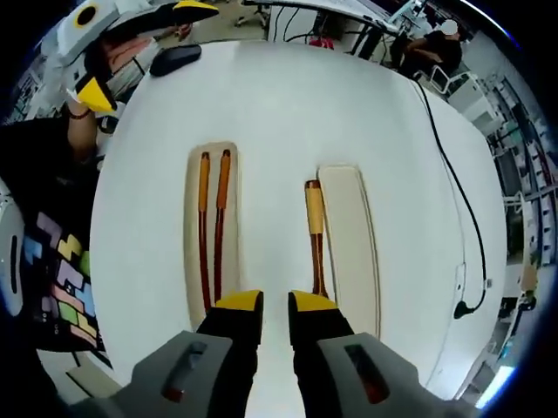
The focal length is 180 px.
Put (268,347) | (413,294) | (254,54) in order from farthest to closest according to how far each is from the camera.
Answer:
(254,54), (413,294), (268,347)

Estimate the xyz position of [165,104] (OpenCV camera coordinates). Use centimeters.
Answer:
(-15.7, -14.7, 19.5)

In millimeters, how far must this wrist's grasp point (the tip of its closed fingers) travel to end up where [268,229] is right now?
60

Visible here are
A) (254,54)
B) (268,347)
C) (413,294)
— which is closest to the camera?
(268,347)

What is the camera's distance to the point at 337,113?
21.5cm

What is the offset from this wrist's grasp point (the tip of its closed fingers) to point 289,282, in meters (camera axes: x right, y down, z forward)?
(0.002, 0.016, 0.037)

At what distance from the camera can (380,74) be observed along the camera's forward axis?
0.26 metres

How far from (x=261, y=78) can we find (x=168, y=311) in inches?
12.45

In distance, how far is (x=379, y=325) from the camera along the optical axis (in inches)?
6.25

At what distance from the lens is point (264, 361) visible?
0.464 ft

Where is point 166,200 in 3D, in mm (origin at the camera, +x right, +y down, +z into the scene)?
(-114, -7, 169)

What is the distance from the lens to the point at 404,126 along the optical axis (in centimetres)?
23.0

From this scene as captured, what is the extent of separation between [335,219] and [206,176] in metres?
0.14

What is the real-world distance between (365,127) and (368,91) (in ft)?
0.32

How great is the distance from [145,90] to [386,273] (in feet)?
1.45

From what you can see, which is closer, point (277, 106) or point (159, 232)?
point (159, 232)

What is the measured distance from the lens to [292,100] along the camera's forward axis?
21.2cm

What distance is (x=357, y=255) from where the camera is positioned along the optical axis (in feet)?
0.57

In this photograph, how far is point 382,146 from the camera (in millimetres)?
212

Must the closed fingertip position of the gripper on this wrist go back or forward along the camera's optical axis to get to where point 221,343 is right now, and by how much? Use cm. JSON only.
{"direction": "back", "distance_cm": 7.3}

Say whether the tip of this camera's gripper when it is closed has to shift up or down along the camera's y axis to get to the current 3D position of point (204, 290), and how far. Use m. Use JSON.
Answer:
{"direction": "down", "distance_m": 0.023}

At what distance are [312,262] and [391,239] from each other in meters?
0.10

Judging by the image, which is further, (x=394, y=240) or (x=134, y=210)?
(x=394, y=240)

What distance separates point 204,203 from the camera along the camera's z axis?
0.17 meters

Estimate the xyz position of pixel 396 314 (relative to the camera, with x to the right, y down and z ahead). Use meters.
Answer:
(0.151, 0.135, 0.164)

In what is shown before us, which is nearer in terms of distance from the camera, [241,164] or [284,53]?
[241,164]

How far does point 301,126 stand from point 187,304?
0.23 meters
